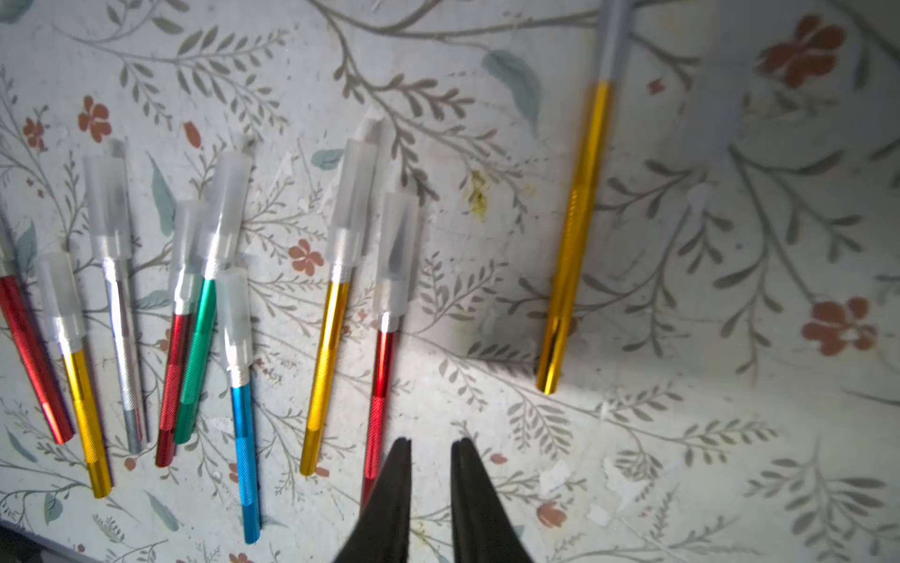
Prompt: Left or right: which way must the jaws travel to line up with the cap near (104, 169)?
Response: My answer: left.

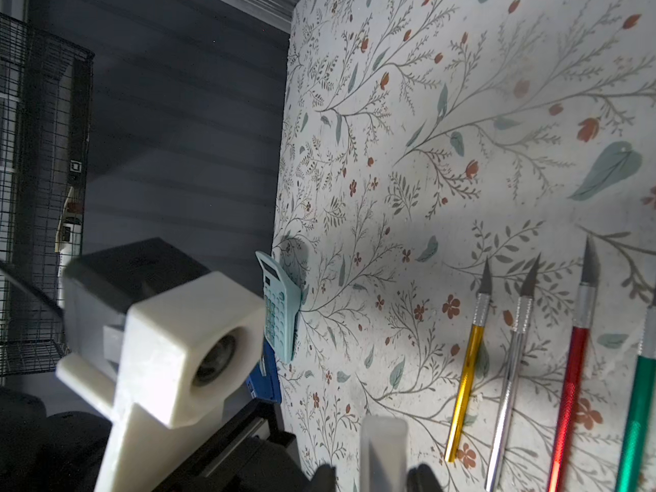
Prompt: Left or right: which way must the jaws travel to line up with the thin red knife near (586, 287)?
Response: My answer: right.

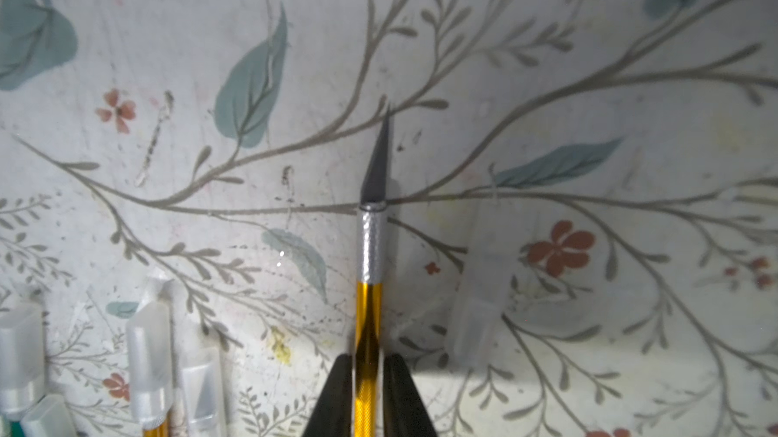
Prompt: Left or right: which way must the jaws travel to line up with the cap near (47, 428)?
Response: My answer: left.

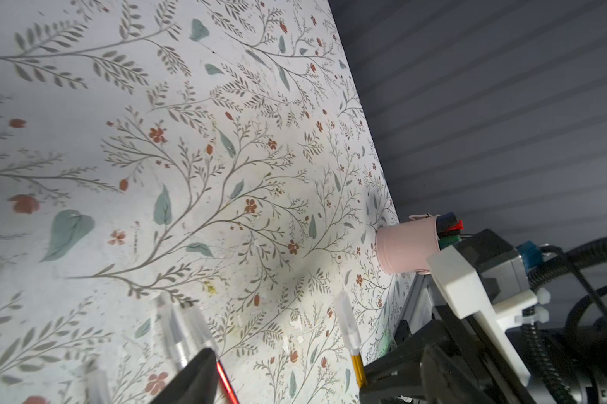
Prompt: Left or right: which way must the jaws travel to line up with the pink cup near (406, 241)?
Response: My answer: right.

